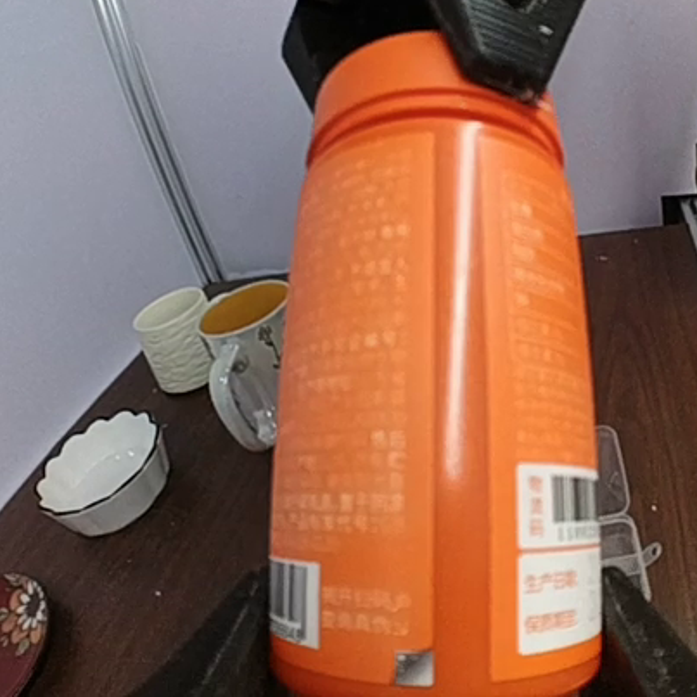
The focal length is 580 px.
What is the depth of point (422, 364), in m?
0.074
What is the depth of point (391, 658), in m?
0.061
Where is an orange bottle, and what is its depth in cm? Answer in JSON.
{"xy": [436, 542], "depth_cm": 6.6}
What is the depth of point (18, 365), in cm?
57.1
